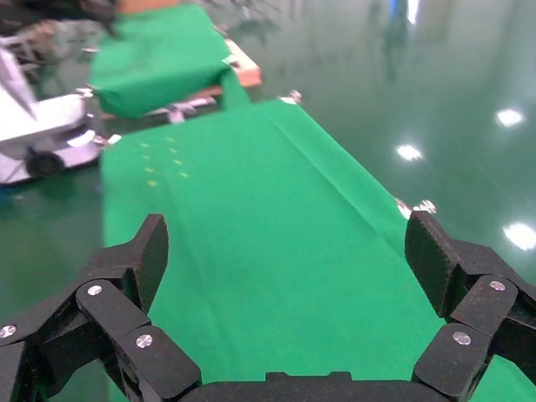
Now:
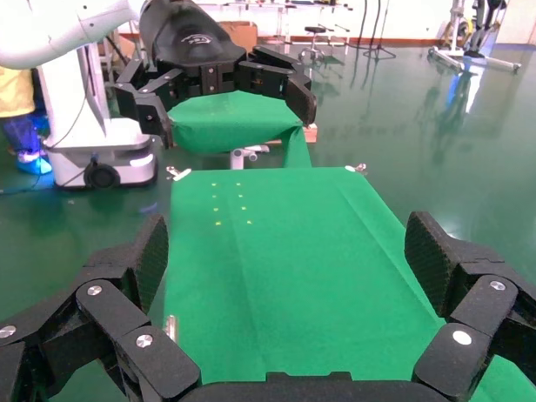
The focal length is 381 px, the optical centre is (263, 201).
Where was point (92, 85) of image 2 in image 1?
[5, 70]
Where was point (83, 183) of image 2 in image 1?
[26, 175]
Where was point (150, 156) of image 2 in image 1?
[91, 132]
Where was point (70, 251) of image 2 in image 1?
[30, 247]
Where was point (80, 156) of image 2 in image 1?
[14, 148]
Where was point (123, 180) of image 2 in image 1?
[68, 163]
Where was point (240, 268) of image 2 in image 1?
[179, 224]
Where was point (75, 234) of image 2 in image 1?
[31, 229]
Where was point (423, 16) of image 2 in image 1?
out of view
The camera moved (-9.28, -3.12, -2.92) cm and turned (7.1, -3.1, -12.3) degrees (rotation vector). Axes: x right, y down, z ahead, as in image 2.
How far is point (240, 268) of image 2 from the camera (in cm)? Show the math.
Match in image 1: (179, 224)
Lens distortion: small
Corrected for the turn = (179, 224) rotated by (-7.1, 3.1, 12.3) degrees = (191, 255)
Parallax in x = 191 - 240 = -49 px
Pixels from centre = 191 - 263 = -72 px
Depth = (focal length * move right - pixels from centre * move ahead) / parallax = (381 * (-9.28) - (-72) * (-2.92)) / (-49) = (-3535.68 - 210.24) / (-49) = -3745.92 / (-49) = 76.4 cm
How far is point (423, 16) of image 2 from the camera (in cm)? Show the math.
Match in image 1: out of view, so can't triangulate
Depth by eye: about 451.0 cm
